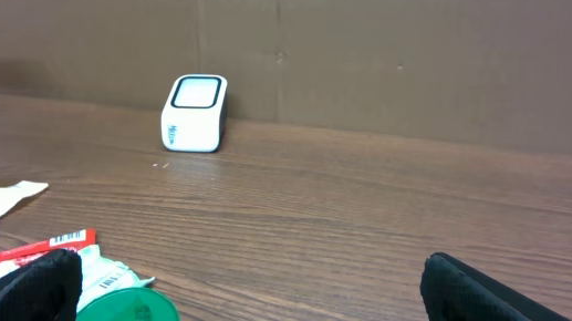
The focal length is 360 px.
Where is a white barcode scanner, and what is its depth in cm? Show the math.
Pixel: (196, 115)
Edges: (162, 113), (225, 113)
Span in the image = 225 - 162 = 63 px
Real span ~ 9.5 cm
Distance = focal length * real span / span in the image = 360 * 9.5 / 63 = 54.3 cm
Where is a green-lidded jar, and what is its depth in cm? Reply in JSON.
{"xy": [128, 316], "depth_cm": 19.8}
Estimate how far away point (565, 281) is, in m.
0.319
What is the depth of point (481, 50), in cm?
50.9
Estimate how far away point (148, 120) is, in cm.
67.4
